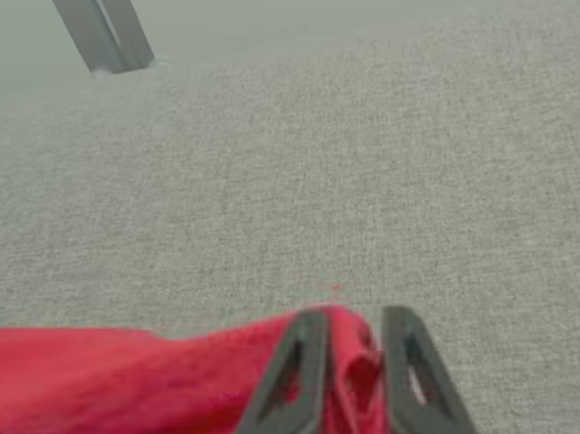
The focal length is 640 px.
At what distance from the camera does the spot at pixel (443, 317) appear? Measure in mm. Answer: From the lens, the spot at pixel (443, 317) is about 183 mm away.
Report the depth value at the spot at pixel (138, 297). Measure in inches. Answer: The range from the camera to the spot at pixel (138, 297) is 8.6 in.
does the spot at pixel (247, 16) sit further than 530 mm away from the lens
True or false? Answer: true
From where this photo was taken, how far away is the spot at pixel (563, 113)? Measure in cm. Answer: The spot at pixel (563, 113) has a depth from the camera of 24.5 cm.
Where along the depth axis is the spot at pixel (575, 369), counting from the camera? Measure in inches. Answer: The spot at pixel (575, 369) is at a depth of 6.3 in.
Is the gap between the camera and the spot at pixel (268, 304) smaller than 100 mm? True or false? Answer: false
